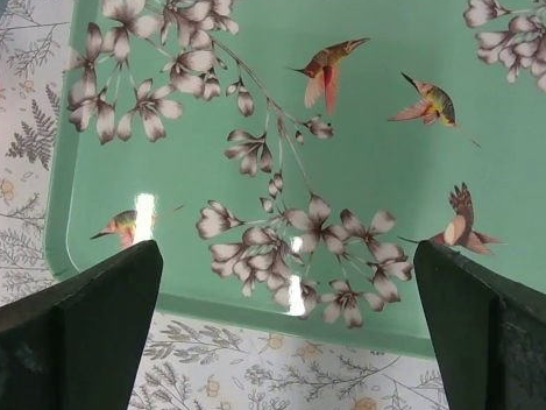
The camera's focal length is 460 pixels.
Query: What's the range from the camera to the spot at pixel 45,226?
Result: 38.8 centimetres.
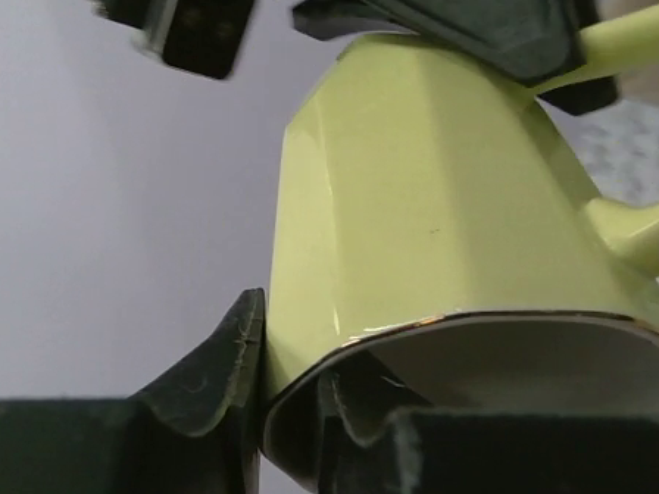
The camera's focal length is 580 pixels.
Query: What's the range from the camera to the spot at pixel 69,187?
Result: 54.7 centimetres.
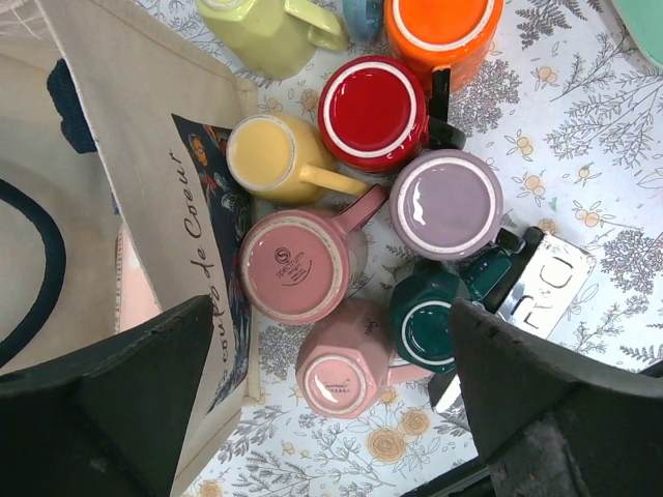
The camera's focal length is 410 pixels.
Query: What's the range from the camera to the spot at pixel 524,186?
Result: 36.3 centimetres.
